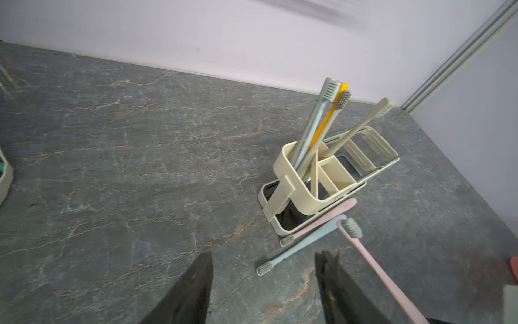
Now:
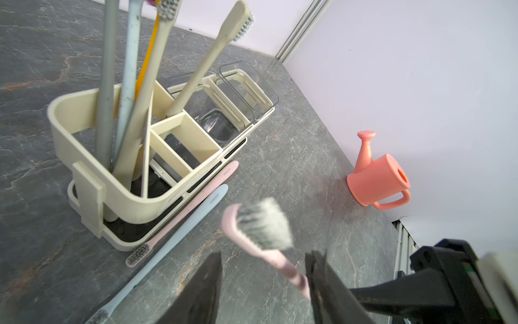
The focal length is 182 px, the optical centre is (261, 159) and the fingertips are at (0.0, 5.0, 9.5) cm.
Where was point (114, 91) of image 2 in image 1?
[302, 142]
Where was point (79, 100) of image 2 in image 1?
[290, 145]
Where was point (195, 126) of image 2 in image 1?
[339, 165]
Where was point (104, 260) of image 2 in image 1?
[270, 236]
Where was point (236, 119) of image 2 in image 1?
[363, 164]
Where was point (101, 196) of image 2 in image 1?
[291, 194]
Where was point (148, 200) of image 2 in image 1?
[318, 200]
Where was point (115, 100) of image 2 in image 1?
[301, 147]
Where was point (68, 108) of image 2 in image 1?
[285, 149]
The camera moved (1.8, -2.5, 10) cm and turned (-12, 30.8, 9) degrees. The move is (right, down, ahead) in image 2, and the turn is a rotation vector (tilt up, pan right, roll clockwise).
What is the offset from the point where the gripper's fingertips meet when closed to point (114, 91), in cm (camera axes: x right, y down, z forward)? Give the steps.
Match in image 1: (302, 142)
Lens distortion: small
With the camera's turn undone = (302, 142) rotated by (12, -30.8, -9) degrees = (194, 102)
Disparity in x = 194 - 114 = 80 px
Pixels from centre = 194 - 261 = -67 px
Depth = (focal length * move right - pixels from centre * move ahead) / disparity = (182 * 1.8 - (-67) * 10) / 80 = (327.6 - (-670)) / 80 = 997.6 / 80 = 12.5 cm
Right of the camera ~ -10.1 cm
Down from the camera ~ -4.4 cm
From the fingertips = (right, down, depth) - fingertips = (-10.1, -4.4, 12.5) - (0.0, 5.0, 9.5) = (-10.1, -9.4, 3.0) cm
Between the fingers? no
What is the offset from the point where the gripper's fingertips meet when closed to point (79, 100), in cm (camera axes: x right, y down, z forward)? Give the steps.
Match in image 1: (290, 145)
Lens distortion: small
With the camera's turn undone = (290, 145) rotated by (12, -30.8, -9) degrees = (181, 106)
Disparity in x = 181 - 79 = 102 px
Pixels from centre = 181 - 261 = -80 px
Depth = (focal length * move right - pixels from centre * move ahead) / disparity = (182 * 1.8 - (-80) * 10) / 102 = (327.6 - (-800)) / 102 = 1127.6 / 102 = 11.1 cm
Right of the camera ~ -11.1 cm
Down from the camera ~ -3.4 cm
From the fingertips = (right, down, depth) - fingertips = (-11.1, -3.4, 11.1) - (0.0, 5.0, 9.5) = (-11.1, -8.4, 1.6) cm
Between the fingers? no
